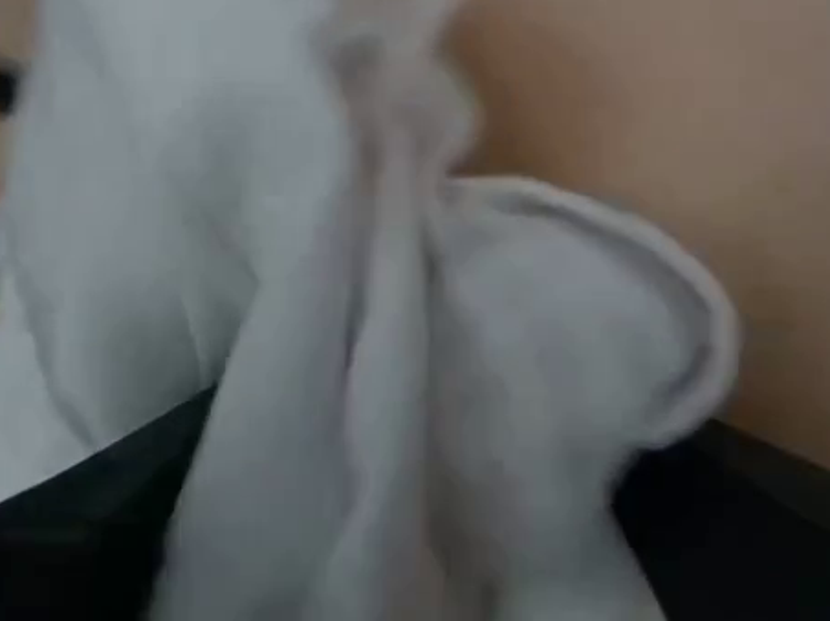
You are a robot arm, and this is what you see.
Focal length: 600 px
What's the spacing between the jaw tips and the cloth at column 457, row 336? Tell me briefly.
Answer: approx 3.1 cm
